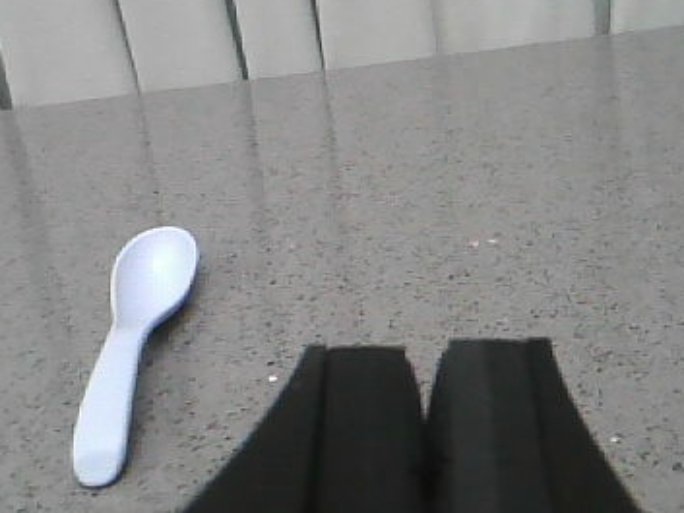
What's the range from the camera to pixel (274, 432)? It's about 9.5 centimetres away.
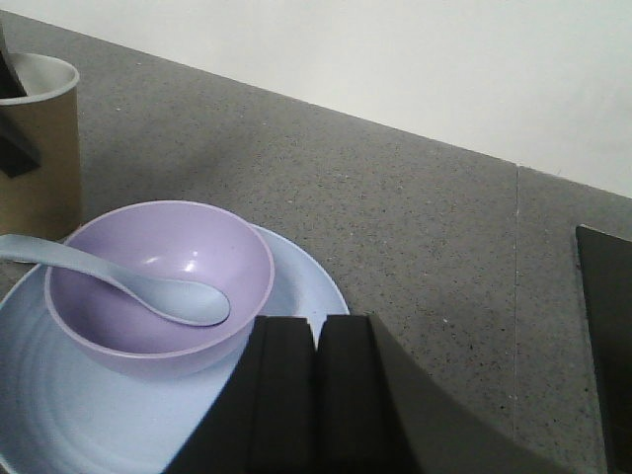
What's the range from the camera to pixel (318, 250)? It's about 42.6 centimetres away.
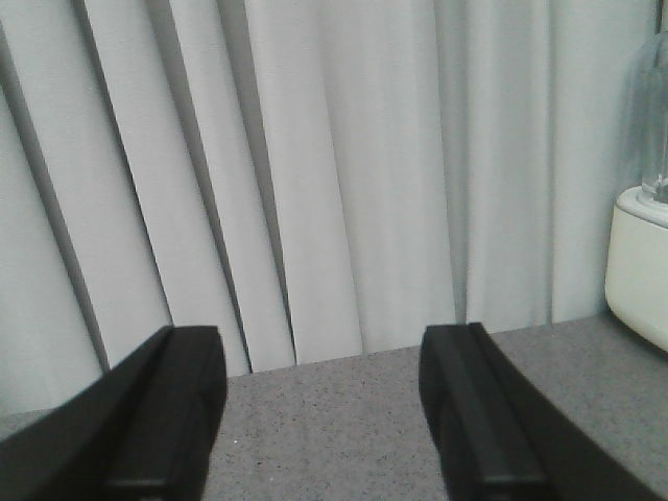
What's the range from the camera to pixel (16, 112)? It's about 58.2 centimetres away.
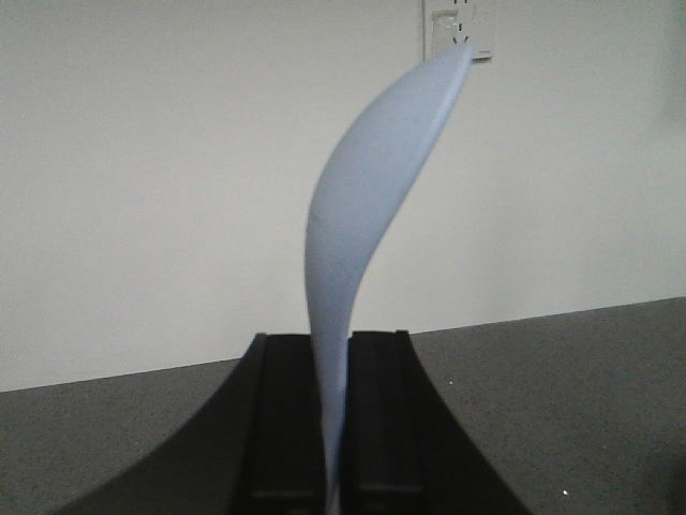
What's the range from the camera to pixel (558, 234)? It's about 73.5 centimetres away.
